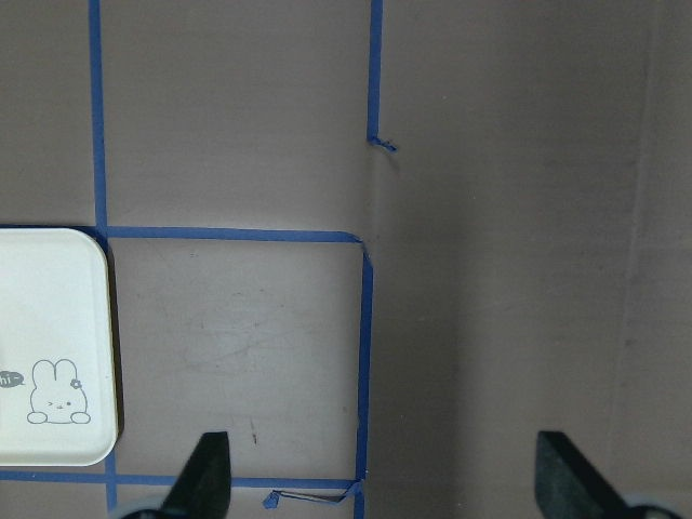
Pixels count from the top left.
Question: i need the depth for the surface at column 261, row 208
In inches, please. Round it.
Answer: 18

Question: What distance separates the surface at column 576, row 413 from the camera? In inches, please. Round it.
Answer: 19

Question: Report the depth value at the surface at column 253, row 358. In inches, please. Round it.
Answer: 18

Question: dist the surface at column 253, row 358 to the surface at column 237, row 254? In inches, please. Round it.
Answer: 4

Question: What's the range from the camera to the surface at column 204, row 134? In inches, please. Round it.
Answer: 17

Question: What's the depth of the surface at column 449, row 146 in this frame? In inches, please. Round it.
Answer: 17

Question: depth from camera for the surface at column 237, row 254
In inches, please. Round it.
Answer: 18

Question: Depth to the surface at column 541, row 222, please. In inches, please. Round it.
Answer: 18

